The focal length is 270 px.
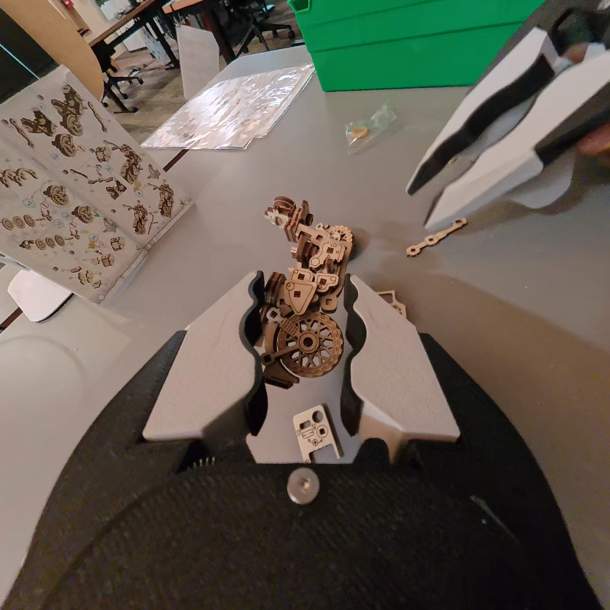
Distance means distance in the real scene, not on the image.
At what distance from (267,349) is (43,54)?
37.7cm

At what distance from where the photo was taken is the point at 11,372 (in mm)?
310

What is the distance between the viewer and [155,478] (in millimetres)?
56

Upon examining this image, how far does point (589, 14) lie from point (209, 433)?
237mm

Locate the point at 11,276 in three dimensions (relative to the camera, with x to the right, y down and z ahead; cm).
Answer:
(-45.9, -4.6, 43.2)

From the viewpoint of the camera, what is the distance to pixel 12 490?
8.99 inches

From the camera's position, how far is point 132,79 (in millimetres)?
4154

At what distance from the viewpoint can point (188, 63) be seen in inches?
79.67

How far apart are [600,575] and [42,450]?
1.209ft

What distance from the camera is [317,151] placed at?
0.328 meters

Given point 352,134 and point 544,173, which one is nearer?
point 544,173

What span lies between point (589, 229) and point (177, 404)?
0.257 m

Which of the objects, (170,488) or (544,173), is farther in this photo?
(544,173)

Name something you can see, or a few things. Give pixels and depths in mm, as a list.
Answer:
- counter (510, 326): 165 mm
- half-built wooden motorcycle (306, 306): 134 mm

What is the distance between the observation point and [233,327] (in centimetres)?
9.5

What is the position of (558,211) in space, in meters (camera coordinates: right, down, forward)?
(0.181, -0.067, 0.190)

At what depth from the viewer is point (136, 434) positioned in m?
0.063

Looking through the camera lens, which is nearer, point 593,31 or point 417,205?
point 593,31
